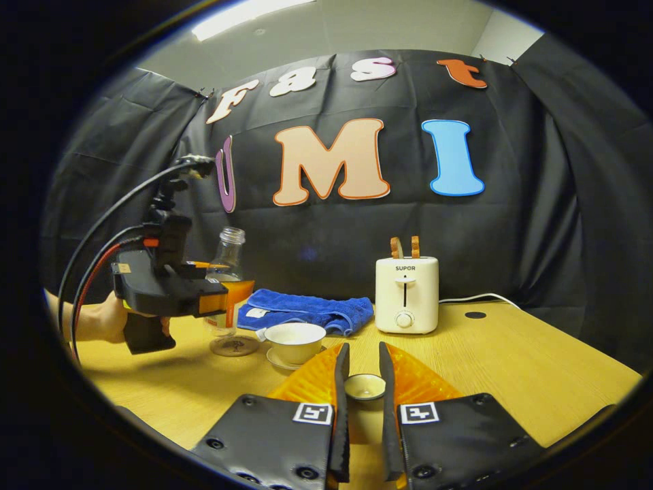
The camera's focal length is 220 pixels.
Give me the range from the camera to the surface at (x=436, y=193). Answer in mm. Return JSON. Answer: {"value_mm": 555}
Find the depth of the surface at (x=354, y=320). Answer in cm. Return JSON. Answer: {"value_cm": 42.7}
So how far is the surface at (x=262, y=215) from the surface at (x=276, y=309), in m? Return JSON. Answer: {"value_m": 0.396}
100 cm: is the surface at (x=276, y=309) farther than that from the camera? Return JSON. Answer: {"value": false}
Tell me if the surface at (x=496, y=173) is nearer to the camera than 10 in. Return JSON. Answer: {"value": false}
